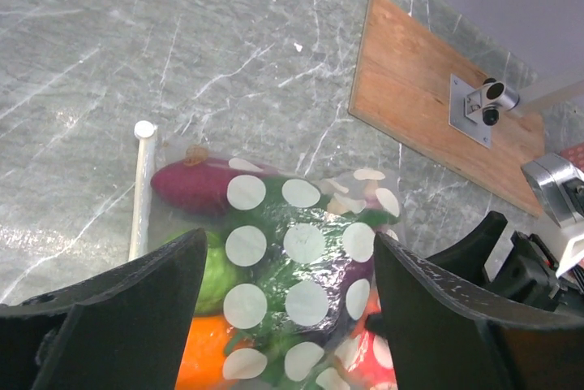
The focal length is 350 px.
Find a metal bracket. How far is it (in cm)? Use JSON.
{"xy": [470, 127], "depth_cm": 55.9}
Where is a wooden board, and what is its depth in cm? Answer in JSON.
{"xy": [409, 61], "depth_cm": 52.5}
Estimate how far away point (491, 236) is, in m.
0.282
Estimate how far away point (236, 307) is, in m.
0.235
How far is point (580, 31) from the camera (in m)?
0.665
